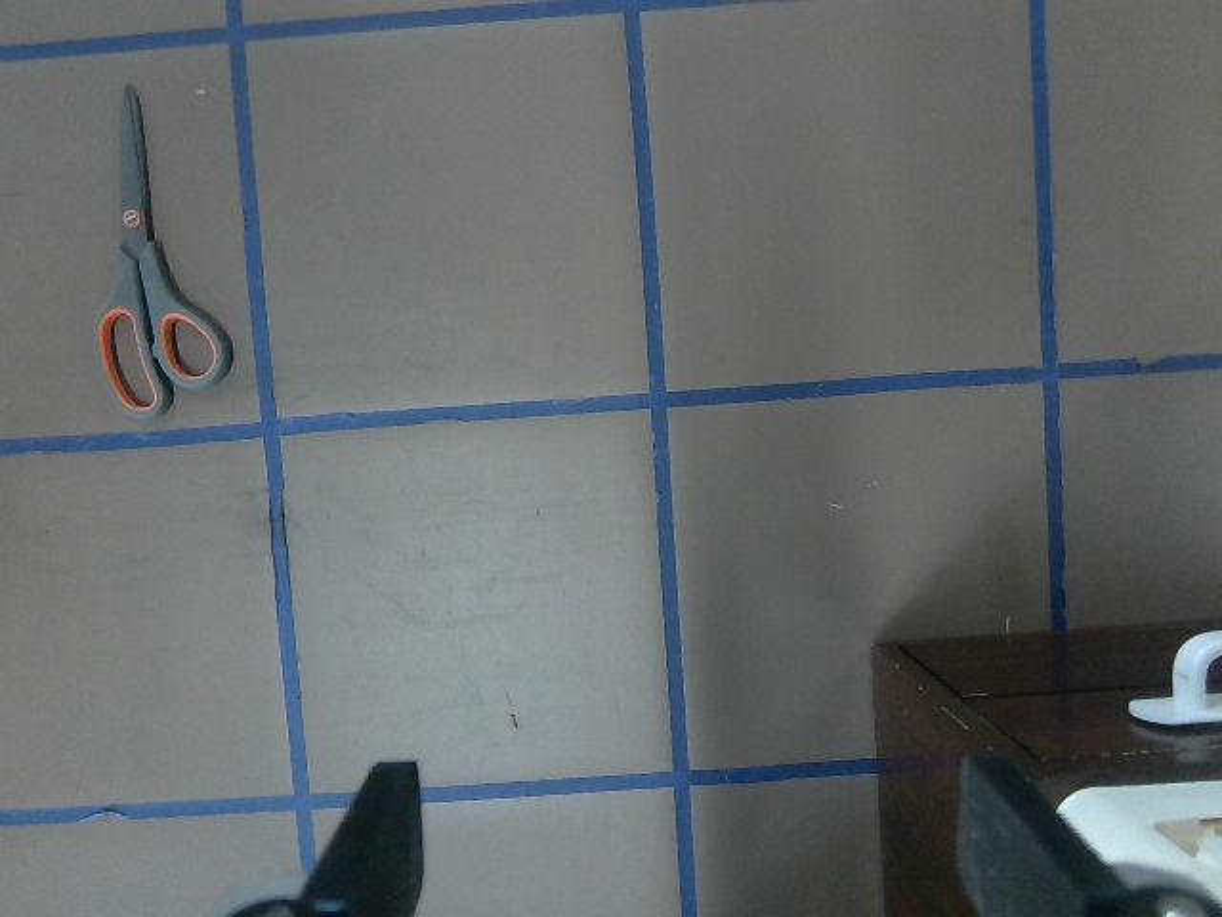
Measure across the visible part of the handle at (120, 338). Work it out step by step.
Real span: about 3.3 cm
Edge pixels: (99, 344), (151, 331)
Span in the image = sqrt((151 - 99)^2 + (344 - 331)^2) = 54 px
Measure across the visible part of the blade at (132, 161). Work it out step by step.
Real span: about 10.3 cm
Edge pixels: (128, 86), (138, 256)
Span in the image = sqrt((138 - 128)^2 + (256 - 86)^2) = 170 px
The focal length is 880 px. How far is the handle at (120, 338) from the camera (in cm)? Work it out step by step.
Distance = focal length * real span / span in the image = 880 * 3.3 / 54 = 53.8 cm
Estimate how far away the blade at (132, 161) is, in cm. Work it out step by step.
Distance = focal length * real span / span in the image = 880 * 10.3 / 170 = 53.3 cm
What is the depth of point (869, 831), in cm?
55.6
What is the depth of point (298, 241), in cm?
54.0
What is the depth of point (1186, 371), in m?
0.539
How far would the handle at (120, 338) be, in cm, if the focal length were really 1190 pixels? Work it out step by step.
Distance = focal length * real span / span in the image = 1190 * 3.3 / 54 = 72.7 cm
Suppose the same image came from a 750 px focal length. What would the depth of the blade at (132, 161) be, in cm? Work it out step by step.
Distance = focal length * real span / span in the image = 750 * 10.3 / 170 = 45.4 cm
